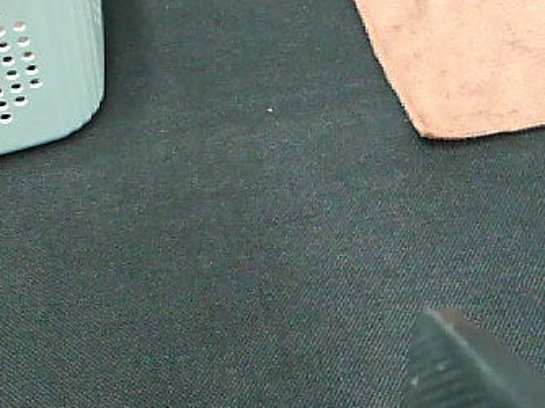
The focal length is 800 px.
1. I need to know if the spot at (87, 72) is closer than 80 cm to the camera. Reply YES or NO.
YES.
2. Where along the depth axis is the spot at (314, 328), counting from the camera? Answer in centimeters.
39.8
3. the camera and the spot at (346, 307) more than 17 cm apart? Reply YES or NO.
YES.
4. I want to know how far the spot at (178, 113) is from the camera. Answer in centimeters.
48.0
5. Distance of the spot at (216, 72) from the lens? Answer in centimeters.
50.1
